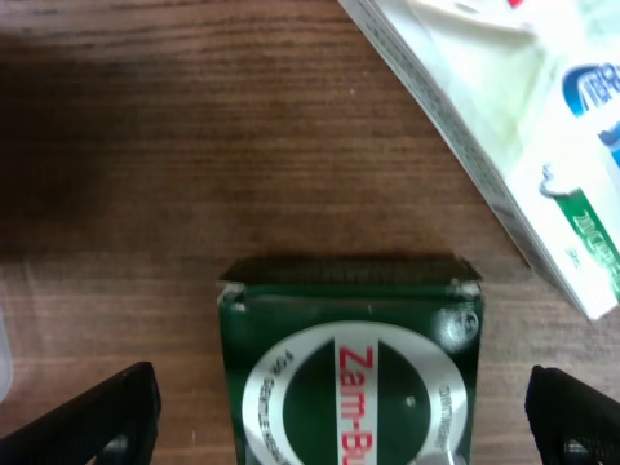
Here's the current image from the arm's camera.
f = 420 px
Input: How much left-right adjustment before the fingers are lined up with the white Panadol box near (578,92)?
Output: 43mm right
Input: Along the approach axis only, how far from the fingertips to the white Panadol box?
Output: roughly 12mm
Input: Do the fingers need to come up or go down in the wrist cam's view to aim at the white Panadol box?
Output: up
